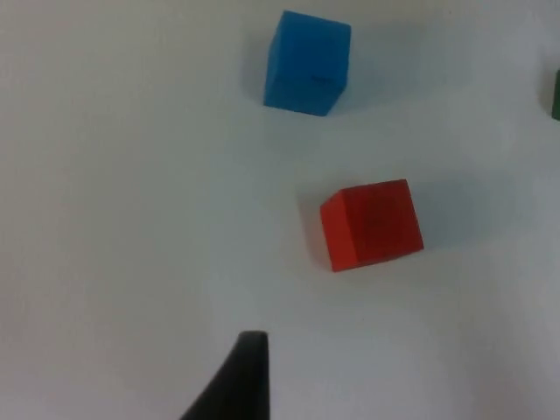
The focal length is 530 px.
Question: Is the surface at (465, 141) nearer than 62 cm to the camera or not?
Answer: Yep

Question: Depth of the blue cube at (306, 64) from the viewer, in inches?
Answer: 14.1 in

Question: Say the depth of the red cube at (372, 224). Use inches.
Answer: 13.5 in

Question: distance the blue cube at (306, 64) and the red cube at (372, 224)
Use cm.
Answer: 11.5 cm

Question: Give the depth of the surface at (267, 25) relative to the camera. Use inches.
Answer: 16.4 in

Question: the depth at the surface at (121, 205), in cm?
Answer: 35.6 cm

